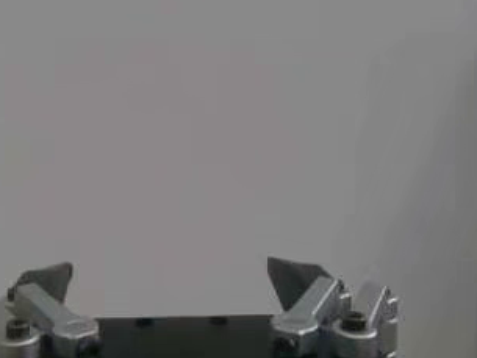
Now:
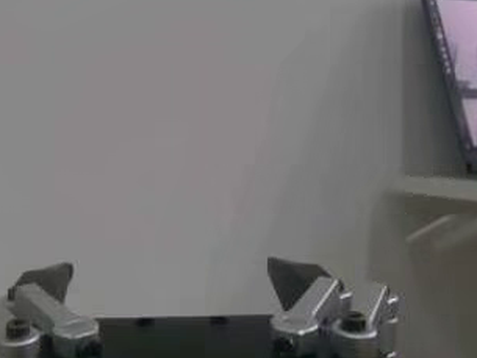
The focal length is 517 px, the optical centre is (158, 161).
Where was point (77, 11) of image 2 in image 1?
[171, 47]
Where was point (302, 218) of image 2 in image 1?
[405, 277]
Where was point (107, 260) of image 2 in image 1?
[188, 309]
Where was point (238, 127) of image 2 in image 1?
[336, 174]
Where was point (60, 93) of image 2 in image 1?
[149, 131]
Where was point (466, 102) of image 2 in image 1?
out of view
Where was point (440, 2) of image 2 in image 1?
out of view
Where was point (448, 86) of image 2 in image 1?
out of view
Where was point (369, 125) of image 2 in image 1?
out of view
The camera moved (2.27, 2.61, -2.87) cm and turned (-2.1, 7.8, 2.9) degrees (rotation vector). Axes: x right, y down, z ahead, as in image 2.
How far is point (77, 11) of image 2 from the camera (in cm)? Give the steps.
Same point in image 1: (171, 47)
Lens distortion: small
Without the rotation = (171, 47) rotated by (2.1, -7.8, -2.9) degrees = (94, 27)
Parallax in x = 94 - 77 = 17 px
Pixels from centre = 94 - 158 = -64 px
Depth = (focal length * move right - pixels from centre * move ahead) / parallax = (517 * 2.27 - (-64) * (-2.87)) / 17 = (1173.59 - 183.68) / 17 = 989.91 / 17 = 58.2 cm
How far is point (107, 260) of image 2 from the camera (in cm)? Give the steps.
Same point in image 1: (188, 309)
Lens distortion: small
Without the rotation = (188, 309) rotated by (2.1, -7.8, -2.9) degrees = (124, 289)
Parallax in y = 289 - 260 = 29 px
Pixels from centre = 289 - 161 = 128 px
Depth = (focal length * move down - pixels from centre * move ahead) / parallax = (517 * 2.61 - 128 * (-2.87)) / 29 = (1349.37 - (-367.36)) / 29 = 1716.73 / 29 = 59.2 cm
